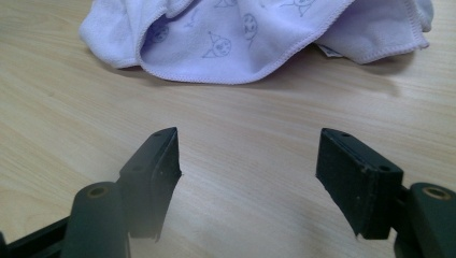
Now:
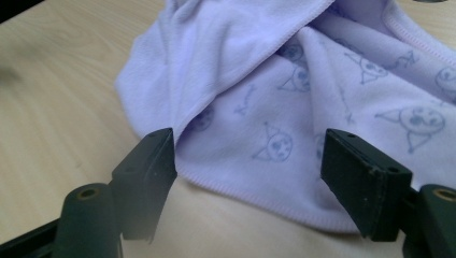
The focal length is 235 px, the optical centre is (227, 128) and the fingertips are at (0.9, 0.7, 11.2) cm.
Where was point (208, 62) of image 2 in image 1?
out of view
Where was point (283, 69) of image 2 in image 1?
out of view
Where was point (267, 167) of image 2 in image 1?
[214, 61]
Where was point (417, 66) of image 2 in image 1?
out of view
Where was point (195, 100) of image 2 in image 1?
[152, 12]
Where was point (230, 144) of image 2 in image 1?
[184, 48]
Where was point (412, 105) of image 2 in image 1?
out of view
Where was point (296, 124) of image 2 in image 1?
[231, 31]
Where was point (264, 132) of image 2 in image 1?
[209, 39]
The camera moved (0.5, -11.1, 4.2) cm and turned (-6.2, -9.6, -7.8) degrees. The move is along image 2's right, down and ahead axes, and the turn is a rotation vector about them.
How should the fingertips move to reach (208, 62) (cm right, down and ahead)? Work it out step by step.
Same point in image 1: out of view, so can't triangulate
Depth ≈ 16.9 cm
Right of the camera = (x − centre x) × depth / focal length = (208 − 227) × 16.9 / 235 = -1.4 cm
Down from the camera = (y − centre y) × depth / focal length = (62 − 128) × 16.9 / 235 = -4.7 cm
From the fingertips = (right, down, depth) − fingertips = (-1.4, -4.7, 16.9) − (0.9, 0.7, 11.2) = (-2.3, -5.4, 5.7) cm
Is that point where the fingertips would close? no
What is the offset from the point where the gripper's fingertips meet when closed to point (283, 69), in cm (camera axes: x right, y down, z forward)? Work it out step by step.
Same point in image 1: out of view, so can't triangulate
Depth ≈ 16.3 cm
Right of the camera = (x − centre x) × depth / focal length = (283 − 227) × 16.3 / 235 = 3.9 cm
Down from the camera = (y − centre y) × depth / focal length = (69 − 128) × 16.3 / 235 = -4.1 cm
From the fingertips = (right, down, depth) − fingertips = (3.9, -4.1, 16.3) − (0.9, 0.7, 11.2) = (3.0, -4.8, 5.1) cm
Is that point where the fingertips would close? no
